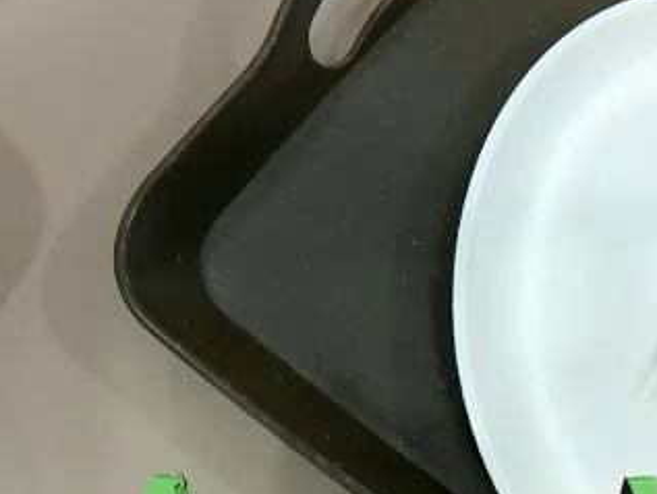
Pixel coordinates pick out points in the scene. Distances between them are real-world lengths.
The point at 34,459 from the point at 334,418, distance?
Approximately 10.1 centimetres

The point at 253,482 from the point at 1,447, distance?
Approximately 8.6 centimetres

The point at 21,183 from the point at 185,162, distance?
Approximately 6.1 centimetres

what depth is the point at 1,447 at
Approximately 22.9 centimetres

